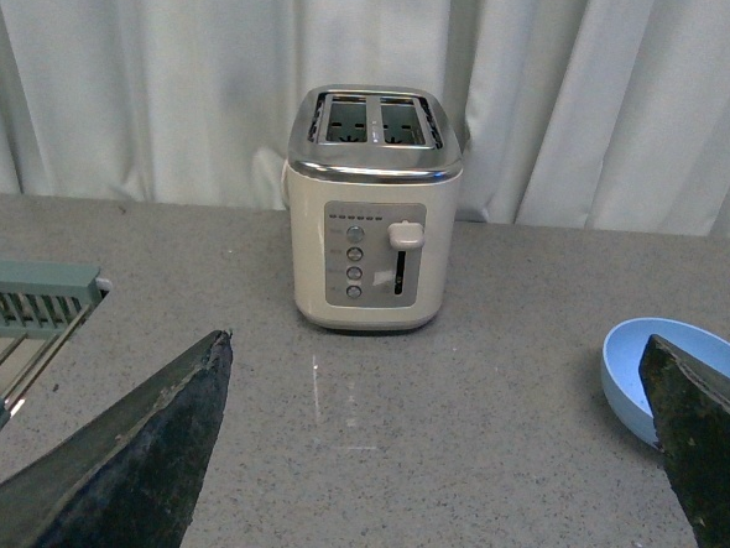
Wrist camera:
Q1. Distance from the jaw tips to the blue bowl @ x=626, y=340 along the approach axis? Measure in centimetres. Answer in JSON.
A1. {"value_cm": 27.2}

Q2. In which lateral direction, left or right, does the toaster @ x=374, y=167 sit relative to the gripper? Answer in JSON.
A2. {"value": "left"}

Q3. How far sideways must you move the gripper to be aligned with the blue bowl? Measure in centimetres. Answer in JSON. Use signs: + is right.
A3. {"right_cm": 21.1}

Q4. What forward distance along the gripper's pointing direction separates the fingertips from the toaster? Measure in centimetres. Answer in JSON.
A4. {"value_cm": 29.8}

